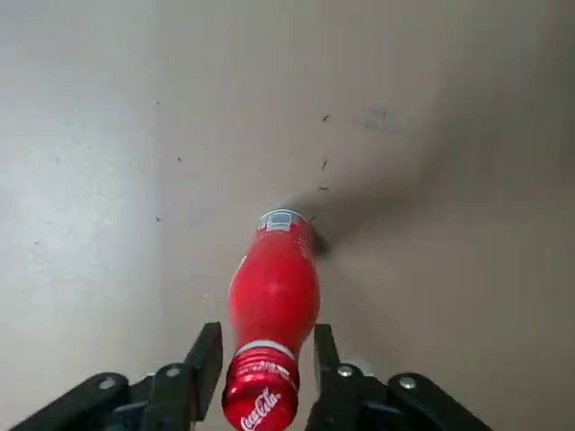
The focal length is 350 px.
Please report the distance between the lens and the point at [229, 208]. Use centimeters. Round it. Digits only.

29

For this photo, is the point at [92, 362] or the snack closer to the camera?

Can't see any snack.

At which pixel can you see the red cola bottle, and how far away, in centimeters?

[273, 292], 17 cm

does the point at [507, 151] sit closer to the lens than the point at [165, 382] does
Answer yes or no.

No.

